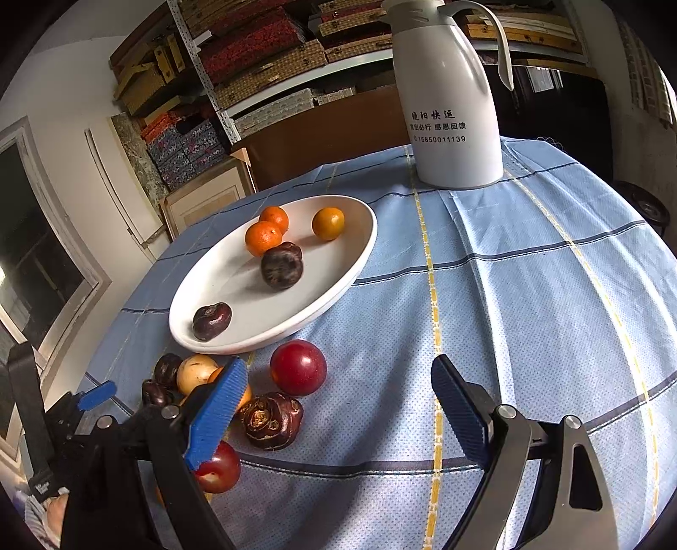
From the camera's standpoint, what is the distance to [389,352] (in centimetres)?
17.8

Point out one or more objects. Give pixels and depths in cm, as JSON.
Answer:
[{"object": "wooden cabinet", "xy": [203, 199], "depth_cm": 117.3}, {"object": "white plate", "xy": [339, 292], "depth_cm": 19.2}, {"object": "white thermos jug", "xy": [449, 106], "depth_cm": 24.2}, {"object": "red fruit", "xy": [298, 367], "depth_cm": 15.9}]

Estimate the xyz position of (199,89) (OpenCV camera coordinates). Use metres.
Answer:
(-0.873, -1.225, 1.070)

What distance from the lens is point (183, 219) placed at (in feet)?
4.080

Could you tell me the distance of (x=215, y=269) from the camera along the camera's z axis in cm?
34.2

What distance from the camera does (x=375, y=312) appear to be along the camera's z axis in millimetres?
210

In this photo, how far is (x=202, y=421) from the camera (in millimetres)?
68

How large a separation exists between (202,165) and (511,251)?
1511mm

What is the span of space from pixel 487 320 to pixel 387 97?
108.0 cm

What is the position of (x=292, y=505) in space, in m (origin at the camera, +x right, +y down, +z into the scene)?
(-0.029, 0.132, 0.115)

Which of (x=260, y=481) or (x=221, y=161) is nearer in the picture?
(x=260, y=481)

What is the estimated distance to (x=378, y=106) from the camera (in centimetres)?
89.5

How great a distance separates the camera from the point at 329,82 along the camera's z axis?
91.4 cm

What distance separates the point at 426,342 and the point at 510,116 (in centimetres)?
232.3

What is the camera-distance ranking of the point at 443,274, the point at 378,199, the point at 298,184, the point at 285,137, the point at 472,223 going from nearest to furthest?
the point at 443,274 < the point at 472,223 < the point at 378,199 < the point at 298,184 < the point at 285,137

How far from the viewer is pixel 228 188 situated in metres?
1.130

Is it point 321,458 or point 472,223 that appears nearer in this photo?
point 321,458

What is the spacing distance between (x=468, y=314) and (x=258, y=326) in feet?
0.598
